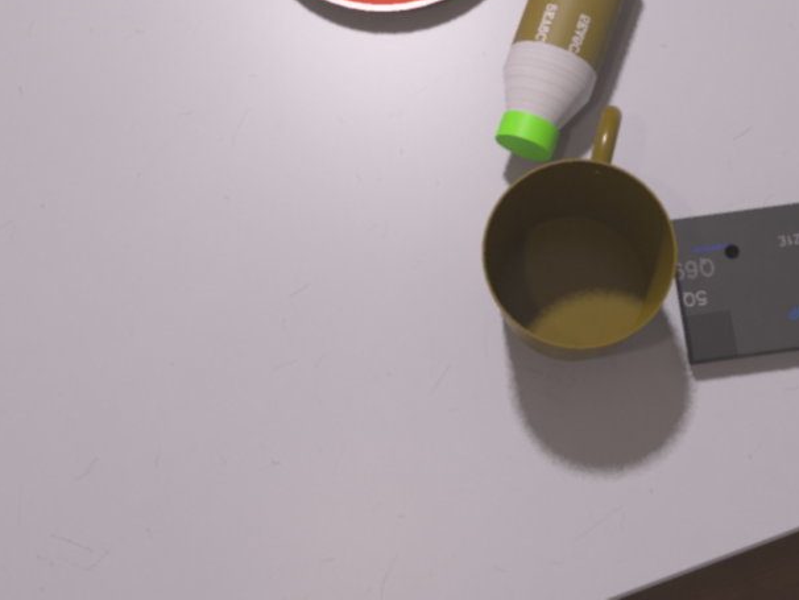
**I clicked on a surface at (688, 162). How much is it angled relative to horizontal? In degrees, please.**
0

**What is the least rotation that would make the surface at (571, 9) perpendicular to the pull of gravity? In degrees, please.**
5

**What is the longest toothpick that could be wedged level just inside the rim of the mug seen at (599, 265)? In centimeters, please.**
8

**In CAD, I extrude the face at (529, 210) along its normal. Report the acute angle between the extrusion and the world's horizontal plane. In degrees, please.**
4

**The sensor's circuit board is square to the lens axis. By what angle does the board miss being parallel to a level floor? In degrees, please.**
13

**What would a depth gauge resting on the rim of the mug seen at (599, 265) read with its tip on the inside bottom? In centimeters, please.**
8

